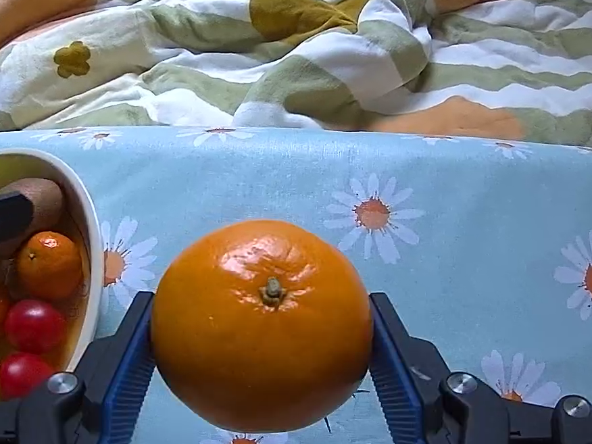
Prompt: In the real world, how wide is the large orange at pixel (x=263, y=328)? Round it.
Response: 2 inches

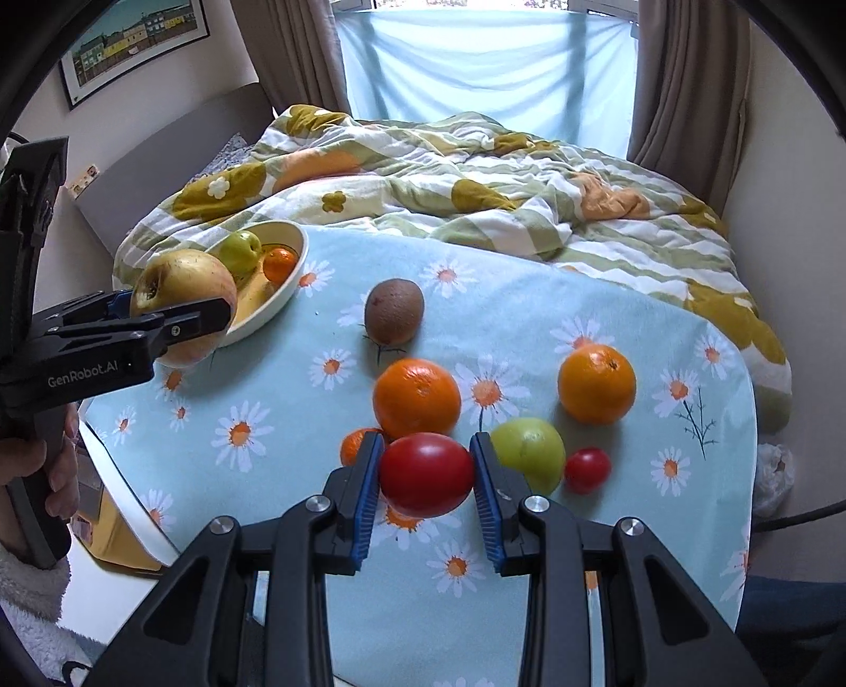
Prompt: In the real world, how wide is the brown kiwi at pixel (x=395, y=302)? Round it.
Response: 2 inches

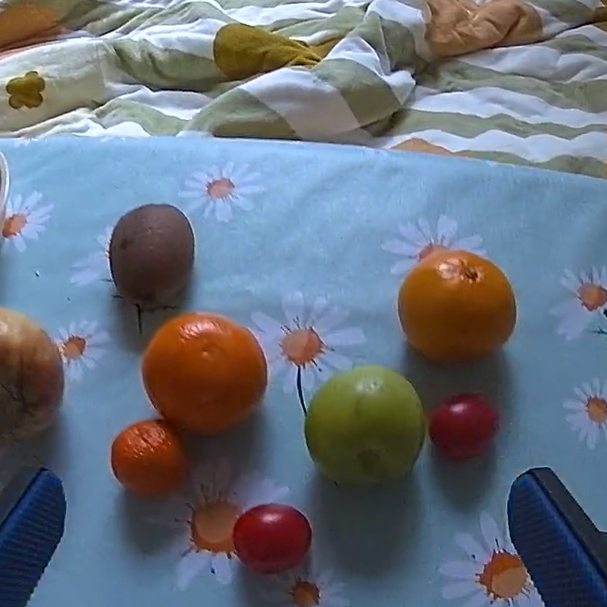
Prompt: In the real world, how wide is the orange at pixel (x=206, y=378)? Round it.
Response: 2 inches

